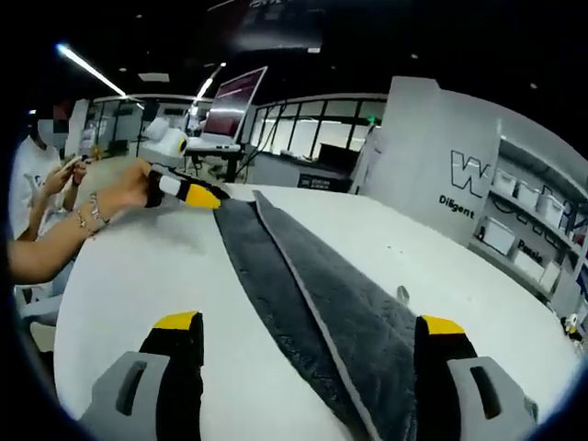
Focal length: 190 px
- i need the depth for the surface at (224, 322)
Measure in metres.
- 0.15 m.
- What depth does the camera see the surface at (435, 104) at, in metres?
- 1.82 m.
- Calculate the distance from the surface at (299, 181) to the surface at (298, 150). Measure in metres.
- 3.03 m.
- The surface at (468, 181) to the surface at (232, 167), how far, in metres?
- 2.58 m.
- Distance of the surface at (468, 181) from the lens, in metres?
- 1.76 m.
